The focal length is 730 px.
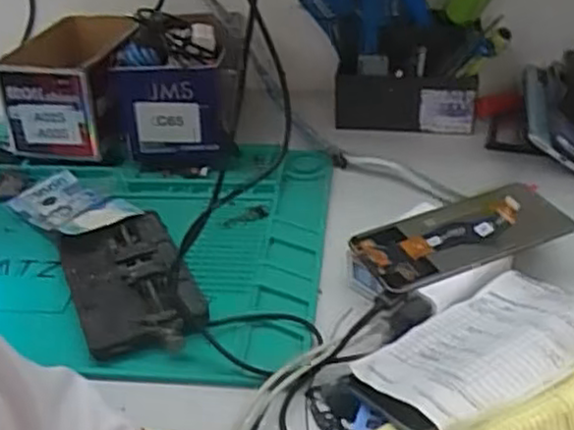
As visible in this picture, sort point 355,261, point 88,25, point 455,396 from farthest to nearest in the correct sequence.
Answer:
point 88,25
point 355,261
point 455,396

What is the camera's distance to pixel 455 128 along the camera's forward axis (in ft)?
2.40

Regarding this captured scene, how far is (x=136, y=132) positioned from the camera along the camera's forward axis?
0.70 m

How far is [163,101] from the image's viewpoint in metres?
0.68

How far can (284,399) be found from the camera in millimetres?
476

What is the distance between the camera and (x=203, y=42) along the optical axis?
2.395 ft

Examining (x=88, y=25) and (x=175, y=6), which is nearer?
(x=175, y=6)

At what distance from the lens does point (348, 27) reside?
767mm

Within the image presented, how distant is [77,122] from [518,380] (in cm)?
47.5

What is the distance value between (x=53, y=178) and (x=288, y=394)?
36.5cm

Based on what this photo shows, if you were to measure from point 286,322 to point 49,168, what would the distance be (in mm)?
333

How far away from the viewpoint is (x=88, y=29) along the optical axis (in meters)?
0.87

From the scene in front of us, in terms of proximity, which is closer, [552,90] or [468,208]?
[468,208]

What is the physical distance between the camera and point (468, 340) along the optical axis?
0.46 metres

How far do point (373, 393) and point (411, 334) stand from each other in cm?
5.8

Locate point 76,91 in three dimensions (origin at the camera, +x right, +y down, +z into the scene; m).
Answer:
(-0.200, -0.117, 0.684)

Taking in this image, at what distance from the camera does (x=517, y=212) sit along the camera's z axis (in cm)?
53.0

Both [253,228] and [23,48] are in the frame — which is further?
[23,48]

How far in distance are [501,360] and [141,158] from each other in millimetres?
427

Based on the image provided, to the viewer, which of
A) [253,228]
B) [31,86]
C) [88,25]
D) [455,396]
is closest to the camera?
[455,396]

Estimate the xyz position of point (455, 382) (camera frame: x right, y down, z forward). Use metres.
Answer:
(0.096, 0.096, 0.415)

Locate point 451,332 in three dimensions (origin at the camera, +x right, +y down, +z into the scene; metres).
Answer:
(0.107, 0.076, 0.473)

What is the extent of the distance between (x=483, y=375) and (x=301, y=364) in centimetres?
12.2
